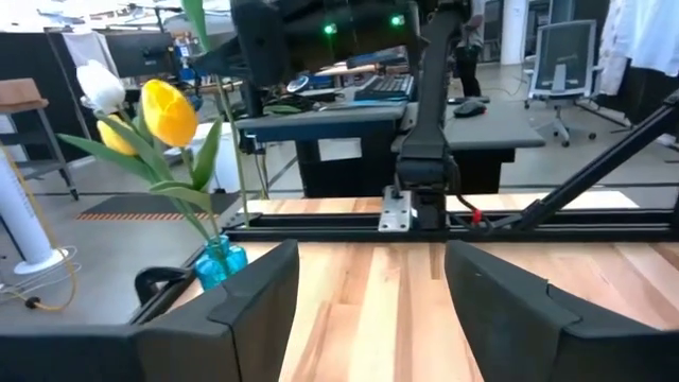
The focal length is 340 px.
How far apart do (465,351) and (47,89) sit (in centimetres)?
488.2

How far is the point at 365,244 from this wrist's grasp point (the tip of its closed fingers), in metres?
0.468

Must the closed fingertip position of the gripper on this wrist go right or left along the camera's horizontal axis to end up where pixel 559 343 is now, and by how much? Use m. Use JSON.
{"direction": "right", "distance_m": 0.027}

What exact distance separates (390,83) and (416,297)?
815 mm

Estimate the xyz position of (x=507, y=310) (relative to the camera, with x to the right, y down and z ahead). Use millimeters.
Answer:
(35, 25, 73)

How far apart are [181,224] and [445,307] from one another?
2.664 meters

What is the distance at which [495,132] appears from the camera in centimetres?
86.2

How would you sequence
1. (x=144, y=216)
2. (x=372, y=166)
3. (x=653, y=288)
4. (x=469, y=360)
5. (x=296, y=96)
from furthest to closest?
1. (x=144, y=216)
2. (x=296, y=96)
3. (x=372, y=166)
4. (x=653, y=288)
5. (x=469, y=360)

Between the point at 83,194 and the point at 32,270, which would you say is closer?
the point at 32,270

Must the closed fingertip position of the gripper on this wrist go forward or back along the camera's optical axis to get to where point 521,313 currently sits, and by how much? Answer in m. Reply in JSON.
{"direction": "back", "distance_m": 0.042}

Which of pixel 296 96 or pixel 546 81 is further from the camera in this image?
pixel 546 81

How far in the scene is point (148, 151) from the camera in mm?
368

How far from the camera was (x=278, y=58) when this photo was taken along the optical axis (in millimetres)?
252

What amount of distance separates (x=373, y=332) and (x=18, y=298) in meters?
2.549

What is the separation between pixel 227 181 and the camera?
125.63 inches

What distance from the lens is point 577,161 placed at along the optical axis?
2.903 m

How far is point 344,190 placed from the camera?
1.471 m

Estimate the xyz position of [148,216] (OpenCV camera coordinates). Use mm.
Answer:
(-1645, 192, 2888)

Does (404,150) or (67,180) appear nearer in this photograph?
(404,150)

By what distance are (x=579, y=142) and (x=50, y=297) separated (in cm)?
439.3

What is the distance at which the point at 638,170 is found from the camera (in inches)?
103.29

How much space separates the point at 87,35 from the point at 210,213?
4.887 metres

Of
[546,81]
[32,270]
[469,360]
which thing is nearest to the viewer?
[469,360]

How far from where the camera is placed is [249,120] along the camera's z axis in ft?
3.125

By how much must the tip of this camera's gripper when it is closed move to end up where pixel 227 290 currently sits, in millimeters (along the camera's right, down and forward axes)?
(-34, 1, -39)

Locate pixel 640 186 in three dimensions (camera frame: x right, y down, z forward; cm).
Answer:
(209.8, -5.6, 239.4)

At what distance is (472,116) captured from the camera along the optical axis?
3.395 ft
